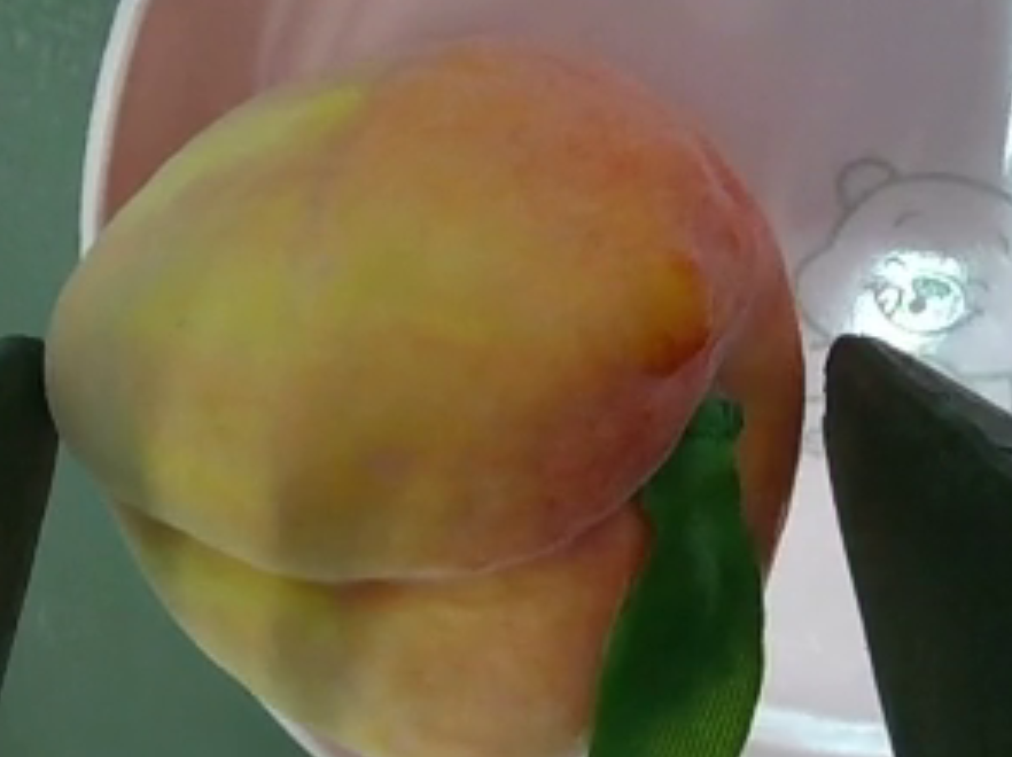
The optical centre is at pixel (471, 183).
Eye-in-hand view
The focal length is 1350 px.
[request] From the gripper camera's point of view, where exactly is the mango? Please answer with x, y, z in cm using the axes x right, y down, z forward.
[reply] (-0.7, 1.2, 11.2)
